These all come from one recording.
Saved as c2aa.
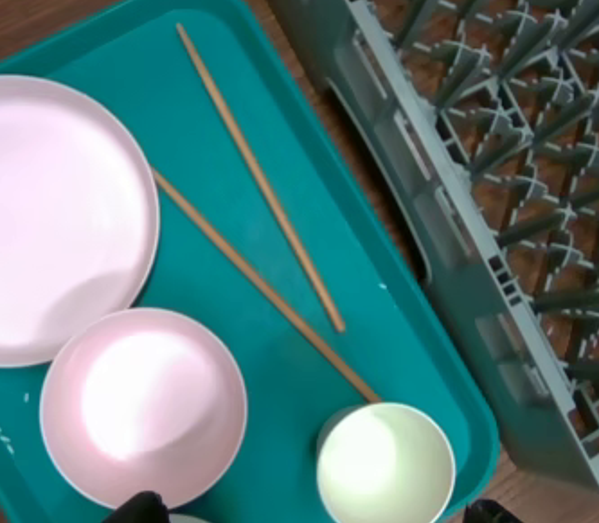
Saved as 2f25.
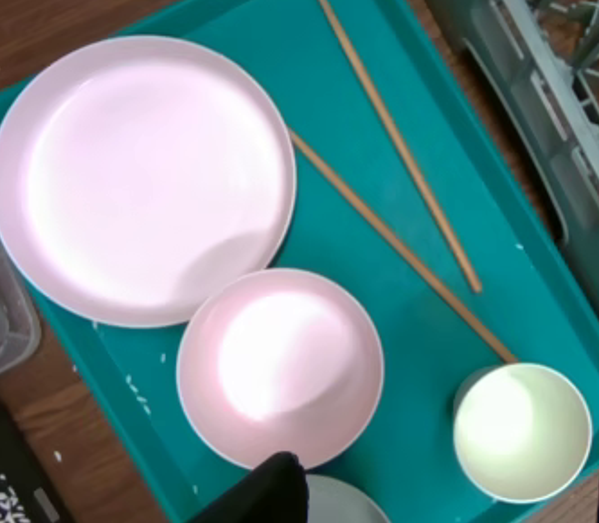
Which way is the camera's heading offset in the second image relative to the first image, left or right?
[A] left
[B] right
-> A
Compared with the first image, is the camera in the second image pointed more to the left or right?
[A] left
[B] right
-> A
